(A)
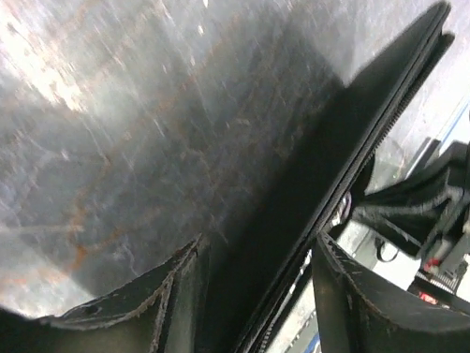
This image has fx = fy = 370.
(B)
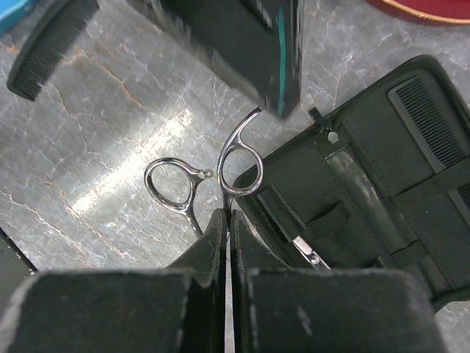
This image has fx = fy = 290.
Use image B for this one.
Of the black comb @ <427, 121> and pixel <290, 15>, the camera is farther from the black comb @ <427, 121>.
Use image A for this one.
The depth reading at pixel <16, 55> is 108 mm.
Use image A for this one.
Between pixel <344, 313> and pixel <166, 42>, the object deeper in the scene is pixel <166, 42>.
